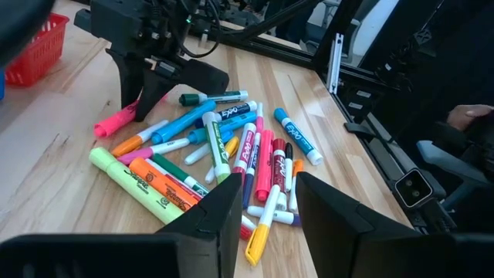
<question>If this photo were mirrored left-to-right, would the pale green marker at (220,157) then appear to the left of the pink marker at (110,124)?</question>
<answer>yes</answer>
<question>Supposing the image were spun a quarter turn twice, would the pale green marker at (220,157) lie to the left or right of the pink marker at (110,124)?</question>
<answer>left</answer>
